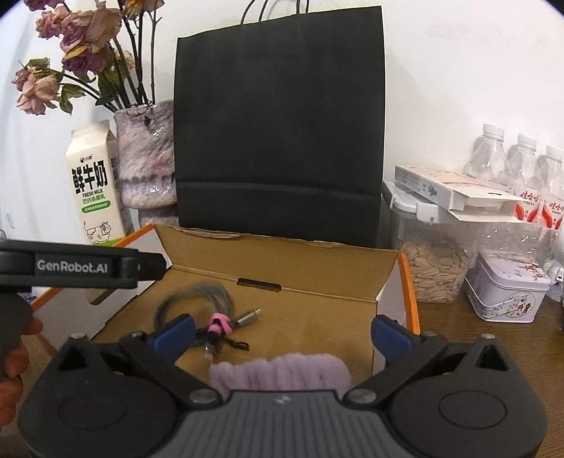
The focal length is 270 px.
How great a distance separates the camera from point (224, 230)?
0.326 meters

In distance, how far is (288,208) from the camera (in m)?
0.290

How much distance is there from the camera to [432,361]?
6.6 cm

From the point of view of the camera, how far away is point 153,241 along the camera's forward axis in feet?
1.110

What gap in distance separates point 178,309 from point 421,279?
0.905 ft

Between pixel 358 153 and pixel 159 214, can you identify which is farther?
pixel 159 214

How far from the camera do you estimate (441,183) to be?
0.225 metres

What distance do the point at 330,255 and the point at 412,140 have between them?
20.0 centimetres

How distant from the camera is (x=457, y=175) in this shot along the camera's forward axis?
0.277 meters

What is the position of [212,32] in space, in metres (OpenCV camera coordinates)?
(-0.081, -0.232, 0.247)

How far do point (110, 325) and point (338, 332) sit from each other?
253 millimetres

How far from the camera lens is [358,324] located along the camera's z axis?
0.257m

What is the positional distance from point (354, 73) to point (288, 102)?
0.234 feet

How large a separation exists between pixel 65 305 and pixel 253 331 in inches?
8.00

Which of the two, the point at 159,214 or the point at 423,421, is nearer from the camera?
the point at 423,421

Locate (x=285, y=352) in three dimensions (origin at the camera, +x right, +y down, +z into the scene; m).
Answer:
(0.003, 0.111, 0.227)

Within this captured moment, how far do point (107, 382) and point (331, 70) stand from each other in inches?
10.64

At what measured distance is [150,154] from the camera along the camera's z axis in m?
0.313

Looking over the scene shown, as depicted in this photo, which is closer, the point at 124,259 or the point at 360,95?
the point at 124,259

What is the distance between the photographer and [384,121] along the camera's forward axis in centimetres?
21.9

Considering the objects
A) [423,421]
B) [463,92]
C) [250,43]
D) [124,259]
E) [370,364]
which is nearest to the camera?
[423,421]

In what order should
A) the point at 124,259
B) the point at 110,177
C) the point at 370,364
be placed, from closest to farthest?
the point at 124,259
the point at 370,364
the point at 110,177

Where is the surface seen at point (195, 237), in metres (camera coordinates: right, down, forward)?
(-0.109, 0.009, 0.330)
